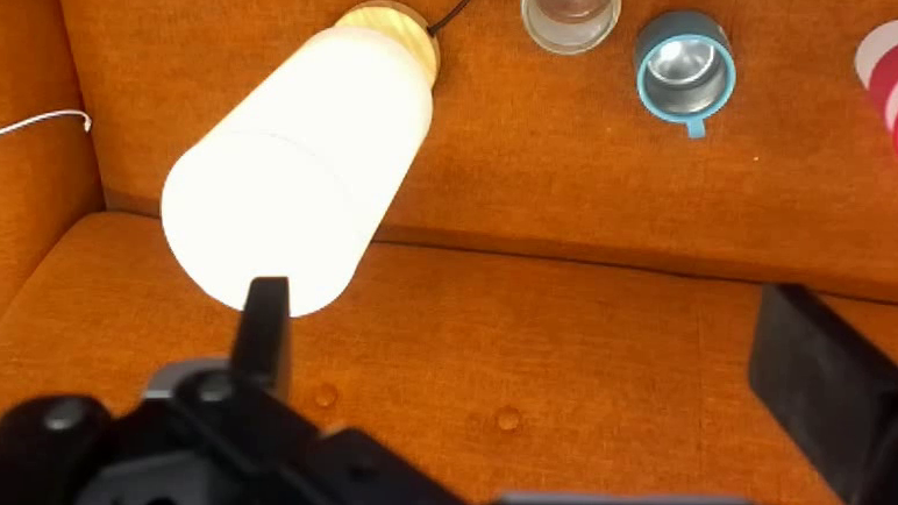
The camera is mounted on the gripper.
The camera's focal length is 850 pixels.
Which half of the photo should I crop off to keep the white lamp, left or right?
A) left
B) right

B

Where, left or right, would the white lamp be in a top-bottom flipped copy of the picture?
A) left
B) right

A

